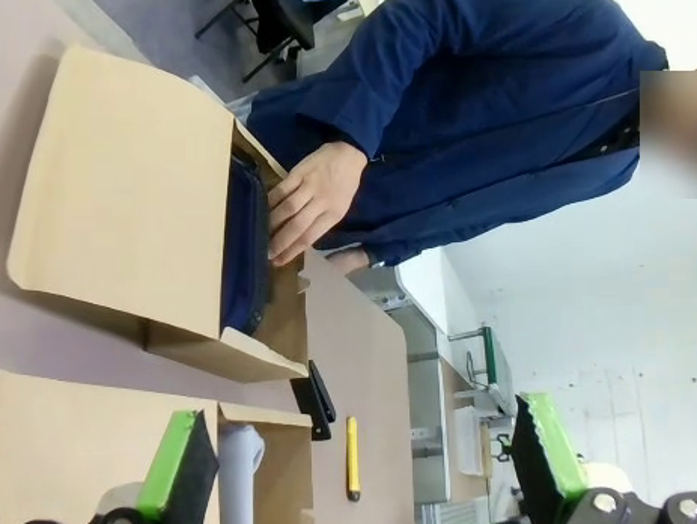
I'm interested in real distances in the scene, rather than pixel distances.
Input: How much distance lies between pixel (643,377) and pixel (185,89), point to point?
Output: 3.78 m
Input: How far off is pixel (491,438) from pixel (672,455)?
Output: 1.35 m
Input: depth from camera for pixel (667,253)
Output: 3.64 m
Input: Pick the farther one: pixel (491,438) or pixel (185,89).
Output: pixel (491,438)
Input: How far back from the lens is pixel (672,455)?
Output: 3.00 m
